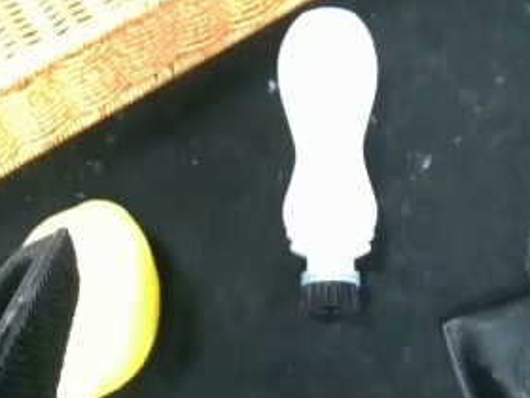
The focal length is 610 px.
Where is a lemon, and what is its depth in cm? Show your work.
Location: (110, 302)
Edge pixels: (80, 206), (119, 387)
Apparent span = sqrt((119 - 80)^2 + (387 - 206)^2) = 185 px
Real span: about 8.0 cm
Depth = focal length * real span / apparent span = 610 * 8.0 / 185 = 26.4 cm
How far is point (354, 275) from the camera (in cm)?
27.8
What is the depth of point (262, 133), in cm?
32.4
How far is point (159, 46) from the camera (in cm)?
30.1
